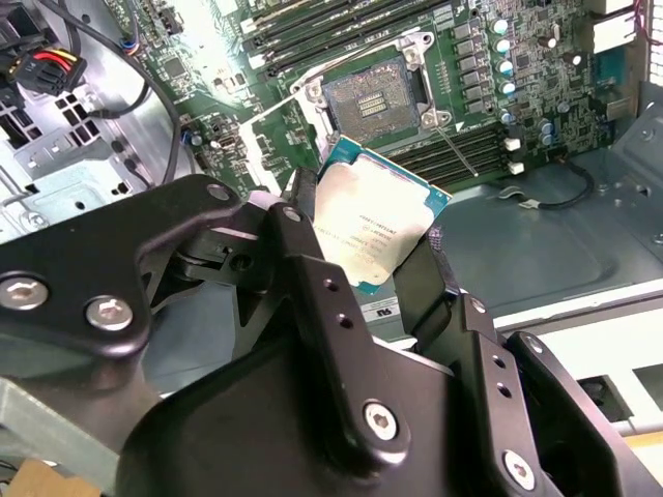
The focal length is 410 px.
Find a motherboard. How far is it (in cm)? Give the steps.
Pixel: (468, 92)
Opposite edges: (172, 97), (594, 97)
Size in pixels = 594 − 172 = 422 px
Actual size ≈ 30.1 cm
Depth = focal length × actual size ÷ size in pixels = 410 × 30.1 ÷ 422 = 29.2 cm
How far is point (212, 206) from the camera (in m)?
0.098
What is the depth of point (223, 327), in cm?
30.0
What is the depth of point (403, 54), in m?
0.271
